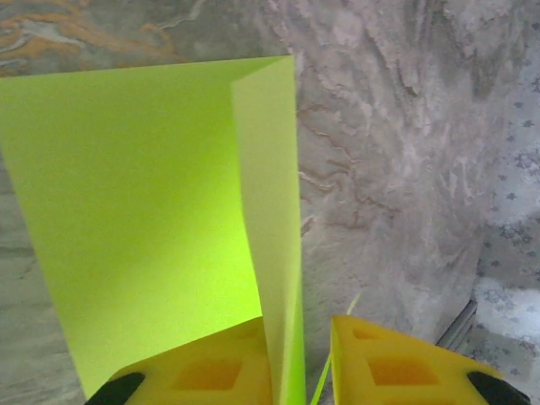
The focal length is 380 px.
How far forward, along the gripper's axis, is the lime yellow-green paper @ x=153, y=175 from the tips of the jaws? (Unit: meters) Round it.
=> 0.02 meters.
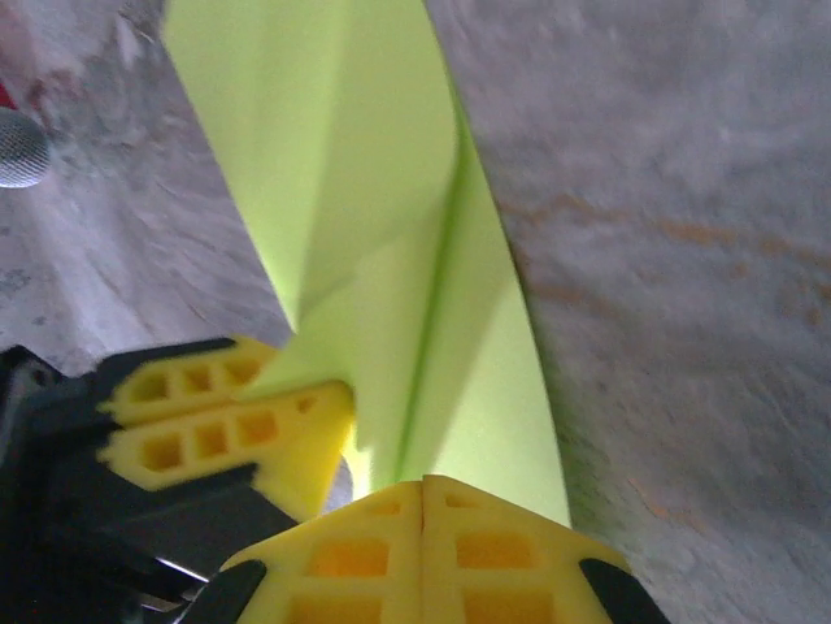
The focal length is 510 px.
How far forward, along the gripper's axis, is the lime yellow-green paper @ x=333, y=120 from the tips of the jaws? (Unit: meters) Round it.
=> 0.06 meters.
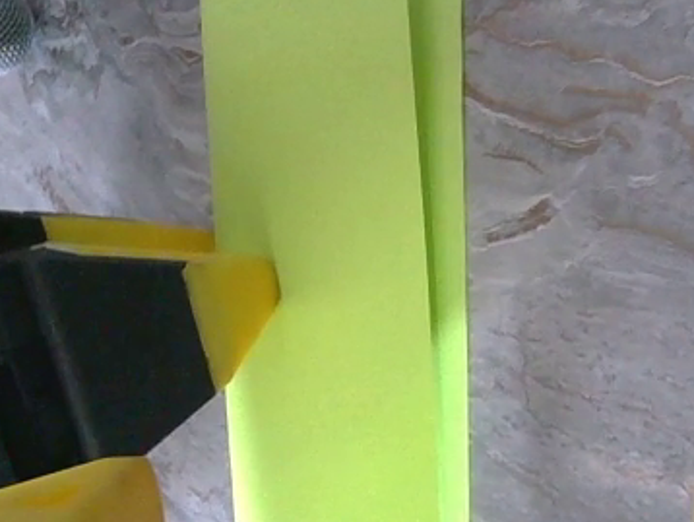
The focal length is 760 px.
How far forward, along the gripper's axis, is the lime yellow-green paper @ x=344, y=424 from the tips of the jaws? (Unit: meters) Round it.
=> 0.11 meters.
